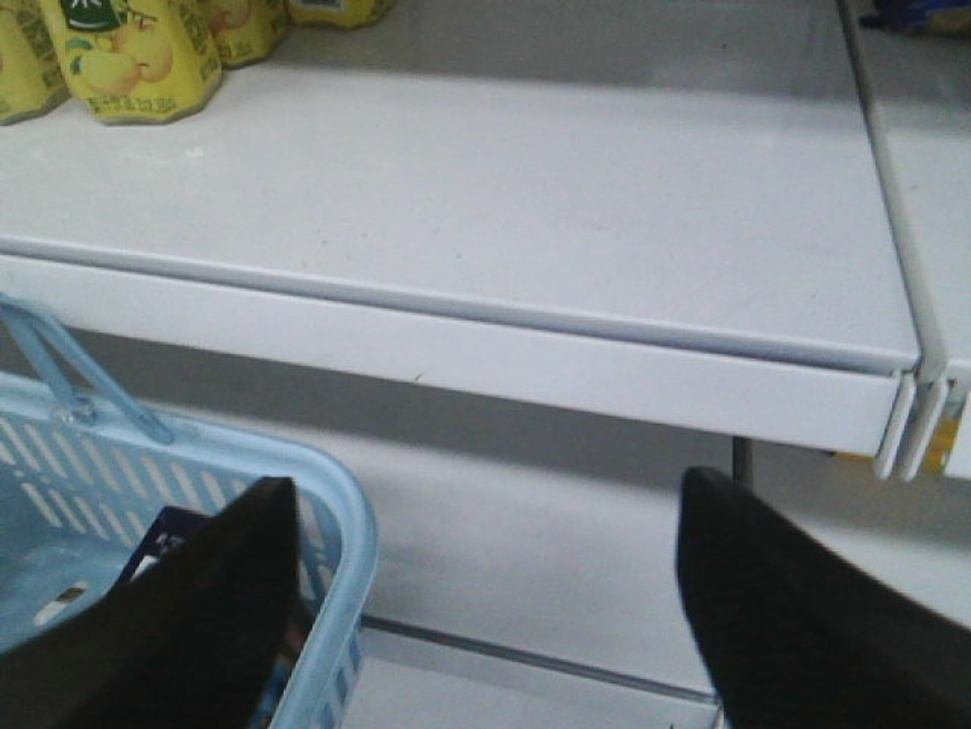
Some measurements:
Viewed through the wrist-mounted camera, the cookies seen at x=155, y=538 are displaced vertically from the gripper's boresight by 5.4 inches down.
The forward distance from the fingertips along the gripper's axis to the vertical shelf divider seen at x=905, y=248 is 6.3 inches.
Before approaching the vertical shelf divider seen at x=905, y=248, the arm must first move 5.9 inches to the right and 0.3 inches up.
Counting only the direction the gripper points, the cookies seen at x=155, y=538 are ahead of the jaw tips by 7.5 inches.
